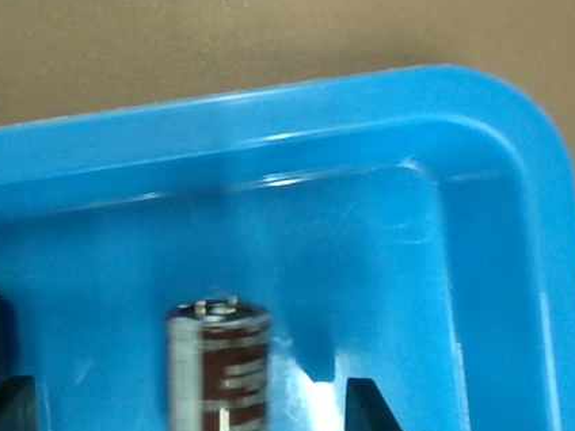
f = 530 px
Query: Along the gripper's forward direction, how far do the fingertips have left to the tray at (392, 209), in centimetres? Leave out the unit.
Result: 0.5
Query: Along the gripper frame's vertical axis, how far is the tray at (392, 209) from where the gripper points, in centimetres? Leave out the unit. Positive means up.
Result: 6.1
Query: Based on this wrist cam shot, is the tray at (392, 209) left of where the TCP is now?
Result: No.
